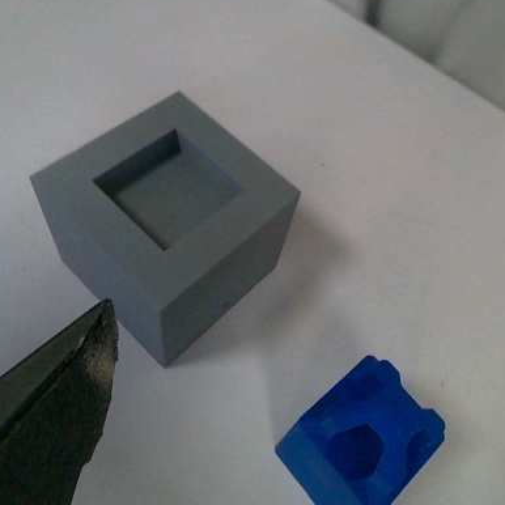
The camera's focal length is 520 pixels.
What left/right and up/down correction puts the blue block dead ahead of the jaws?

To center the blue block on the tool axis, the gripper moves 20 mm right and 122 mm down.

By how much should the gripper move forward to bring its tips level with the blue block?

The approach depth from the fingertips to the blue block is about 53 mm.

